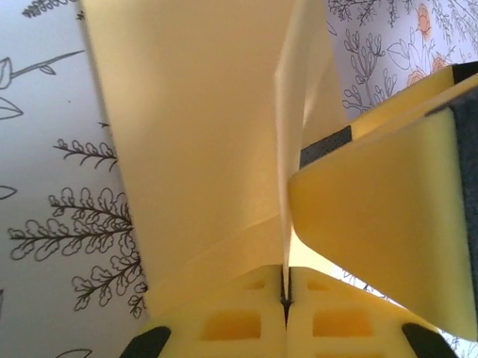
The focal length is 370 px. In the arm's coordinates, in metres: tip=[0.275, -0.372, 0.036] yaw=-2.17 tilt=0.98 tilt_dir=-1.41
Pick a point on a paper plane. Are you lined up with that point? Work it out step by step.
Paper plane: pixel (191, 93)
Where the gripper would land if lowered vertically: (285, 284)
Gap right in the picture ≈ -0.017 m
Gap up in the picture ≈ 0.051 m
Picture right, in the arm's axes = (cos(yaw), sin(yaw)) = (cos(-2.17), sin(-2.17)) = (-0.564, -0.826)
Picture up, in the arm's axes = (-sin(yaw), cos(yaw)) = (0.826, -0.564)
Move = gap right * picture right + gap up * picture up = -0.017 * (-0.564, -0.826) + 0.051 * (0.826, -0.564) = (0.052, -0.015) m
Target = tip + move = (0.275, -0.372) + (0.052, -0.015) = (0.327, -0.387) m
Length of the move = sqrt(0.052^2 + (-0.015)^2) = 0.054 m
Lined up (within 0.02 m)? 0.054 >= 0.02, so no
